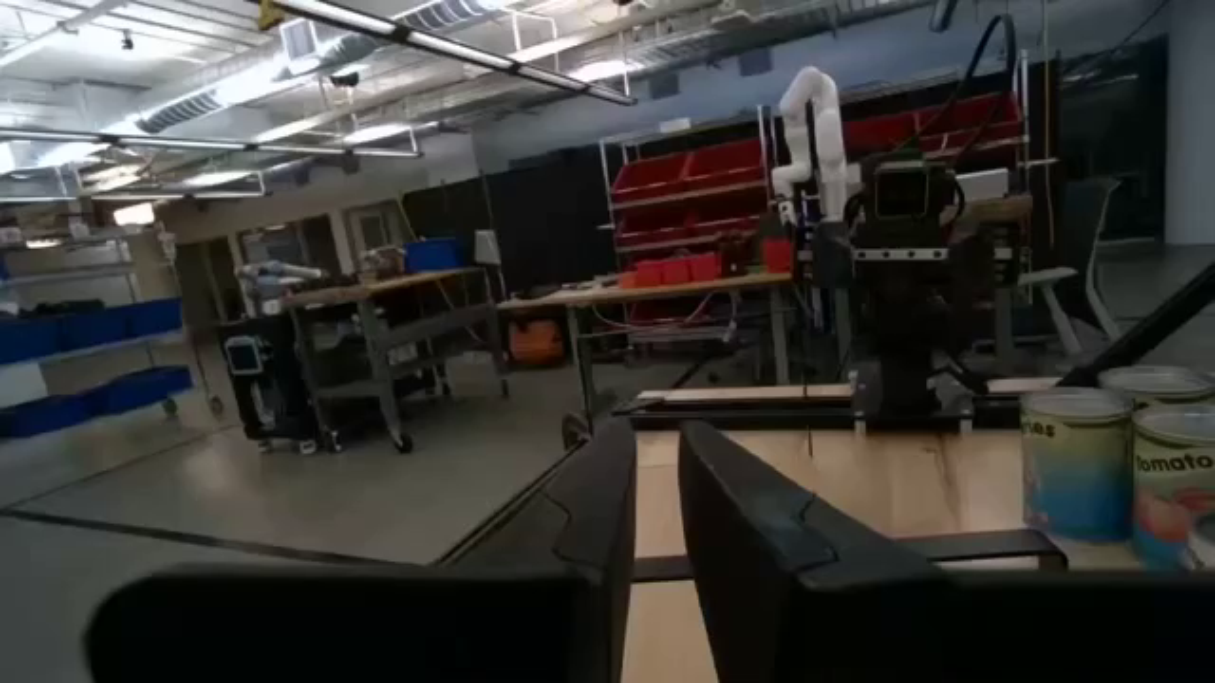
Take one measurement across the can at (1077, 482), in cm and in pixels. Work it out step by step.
Physical span ~ 10.9 cm
Opposite edges: (1077, 389), (1077, 537)
Span in pixels = 537 - 389 = 148 px
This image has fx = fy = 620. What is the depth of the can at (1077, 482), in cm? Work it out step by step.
Distance = focal length * physical span / span in pixels = 620 * 10.9 / 148 = 45.7 cm
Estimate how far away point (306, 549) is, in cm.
248.9
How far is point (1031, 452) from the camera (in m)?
0.455
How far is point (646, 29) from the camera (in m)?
4.767
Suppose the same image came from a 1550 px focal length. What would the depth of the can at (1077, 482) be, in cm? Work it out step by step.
Distance = focal length * physical span / span in pixels = 1550 * 10.9 / 148 = 114.2 cm
